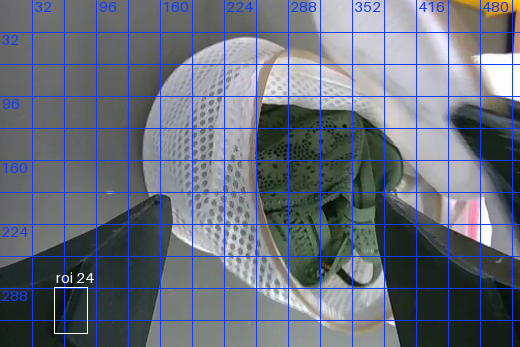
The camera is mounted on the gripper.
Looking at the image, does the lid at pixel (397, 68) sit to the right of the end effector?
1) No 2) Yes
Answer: 2
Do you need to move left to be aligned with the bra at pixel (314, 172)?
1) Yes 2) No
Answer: 2
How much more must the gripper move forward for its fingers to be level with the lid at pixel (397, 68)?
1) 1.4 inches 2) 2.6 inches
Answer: 2
